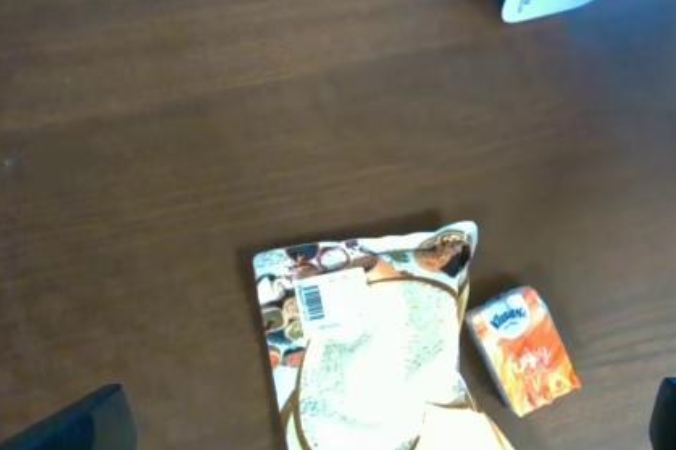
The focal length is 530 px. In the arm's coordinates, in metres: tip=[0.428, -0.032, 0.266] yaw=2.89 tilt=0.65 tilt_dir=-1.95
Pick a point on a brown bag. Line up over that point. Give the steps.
Brown bag: pixel (371, 378)
Spot straight below the gripper: (359, 349)
Error right in the image ~ 0.008 m
Error up in the image ~ -0.019 m
Image right, in the arm's axes = (cos(yaw), sin(yaw)) = (cos(2.89), sin(2.89)) = (-0.969, 0.249)
Image up, in the arm's axes = (-sin(yaw), cos(yaw)) = (-0.249, -0.969)
Move = error right * image right + error up * image up = 0.008 * (-0.969, 0.249) + (-0.019) * (-0.249, -0.969) = (-0.003, 0.020) m
Goal = tip + move = (0.428, -0.032) + (-0.003, 0.020) = (0.425, -0.012) m
Length of the move = sqrt((-0.003)**2 + 0.020**2) = 0.02022 m
Already lined up (within 0.02 m)? 0.02022 >= 0.02, so no
